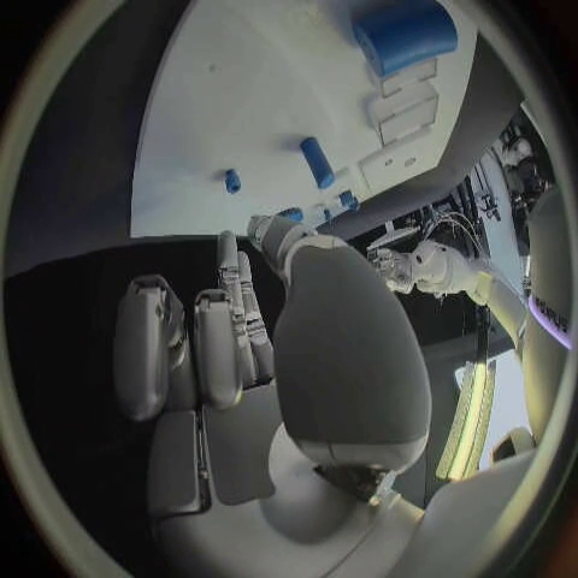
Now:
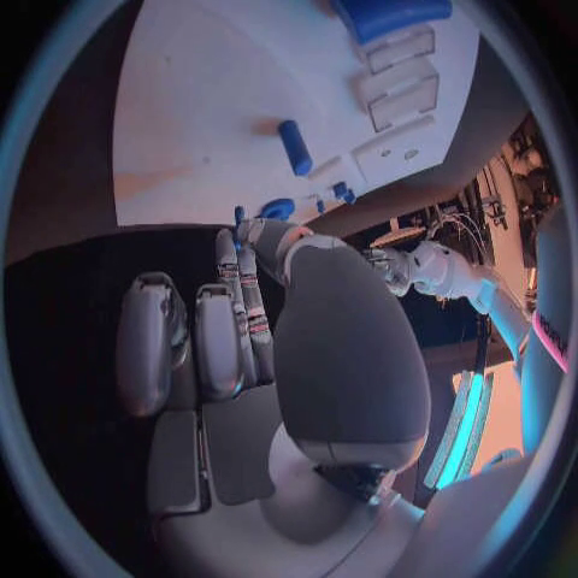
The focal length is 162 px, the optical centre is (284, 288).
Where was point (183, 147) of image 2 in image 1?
[209, 159]
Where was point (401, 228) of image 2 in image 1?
[397, 229]
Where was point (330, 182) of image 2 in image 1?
[338, 191]
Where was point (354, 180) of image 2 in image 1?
[359, 187]
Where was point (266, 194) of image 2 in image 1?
[279, 204]
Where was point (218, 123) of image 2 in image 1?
[246, 137]
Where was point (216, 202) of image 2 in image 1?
[230, 214]
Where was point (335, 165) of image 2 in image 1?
[343, 175]
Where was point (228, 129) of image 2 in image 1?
[254, 143]
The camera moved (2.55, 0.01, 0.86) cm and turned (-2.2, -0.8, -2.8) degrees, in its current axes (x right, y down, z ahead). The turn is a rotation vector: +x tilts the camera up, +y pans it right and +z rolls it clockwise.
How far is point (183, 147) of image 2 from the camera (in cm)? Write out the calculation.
Same point in image 1: (209, 159)
Lens distortion: too large to triangulate
Estimated depth ≈ 9.4 cm
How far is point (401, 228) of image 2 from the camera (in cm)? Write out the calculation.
Same point in image 1: (397, 229)
Lens distortion: too large to triangulate
Estimated depth ≈ 135.4 cm
